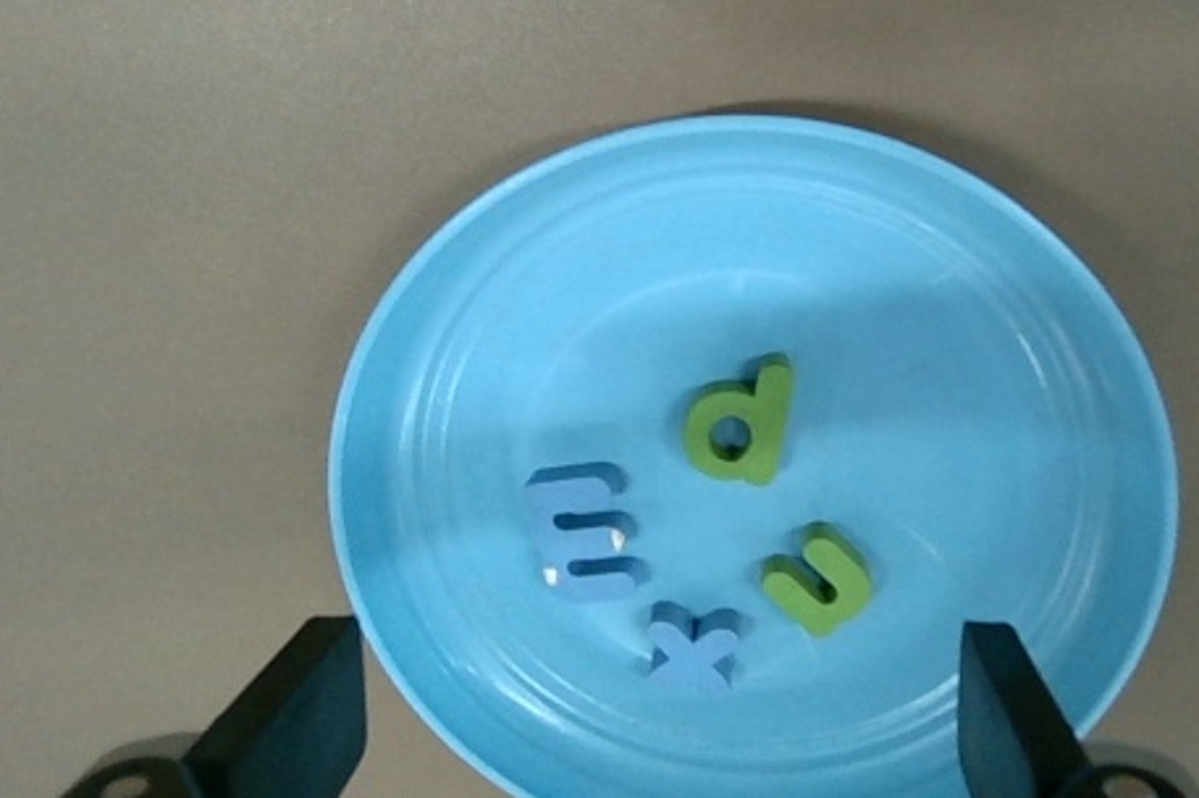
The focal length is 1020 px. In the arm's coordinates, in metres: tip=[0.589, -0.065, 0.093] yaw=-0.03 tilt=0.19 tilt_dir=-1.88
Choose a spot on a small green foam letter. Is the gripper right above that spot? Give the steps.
Small green foam letter: at (735, 421)
Going straight down, the gripper lands at: (700, 454)
Gap right in the picture ≈ 0.009 m
Gap up in the picture ≈ 0.006 m
Picture right, in the arm's axes = (cos(yaw), sin(yaw)) = (cos(-0.03), sin(-0.03)) = (1.000, -0.030)
Picture up, in the arm's axes = (-sin(yaw), cos(yaw)) = (0.030, 1.000)
Move = gap right × picture right + gap up × picture up = 0.009 × (1.000, -0.030) + 0.006 × (0.030, 1.000) = (0.009, 0.006) m
Goal = tip + move = (0.589, -0.065) + (0.009, 0.006) = (0.598, -0.059) m
Length of the move = √(0.009² + 0.006²) = 0.011 m
Lined up (within 0.02 m)? 0.011 < 0.02, so yes
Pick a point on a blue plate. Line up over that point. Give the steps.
Blue plate: at (974, 429)
Going straight down, the gripper lands at: (700, 454)
Gap right in the picture ≈ 0.068 m
Gap up in the picture ≈ 0.003 m
Picture right, in the arm's axes = (cos(yaw), sin(yaw)) = (cos(-0.03), sin(-0.03)) = (1.000, -0.030)
Picture up, in the arm's axes = (-sin(yaw), cos(yaw)) = (0.030, 1.000)
Move = gap right × picture right + gap up × picture up = 0.068 × (1.000, -0.030) + 0.003 × (0.030, 1.000) = (0.068, 0.001) m
Goal = tip + move = (0.589, -0.065) + (0.068, 0.001) = (0.657, -0.064) m
Length of the move = √(0.068² + 0.001²) = 0.068 m
Lined up before moving (within 0.02 m)? 0.068 ≥ 0.02, so no
